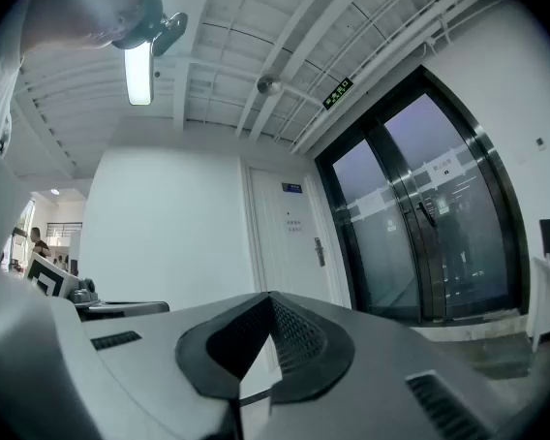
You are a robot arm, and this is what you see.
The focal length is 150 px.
### Does the camera see the surface at x=235, y=183 from a shorter distance than the surface at x=311, y=186? (Y/N)
Y

### Does the camera see the surface at x=258, y=124 from a shorter distance than the surface at x=181, y=176? (Y/N)
N

### Does the camera see the surface at x=320, y=236 from a shorter distance than the surface at x=218, y=267? (Y/N)
N

### How far from the camera would you say the surface at x=313, y=134 is, in m?
Close to 1.75 m.

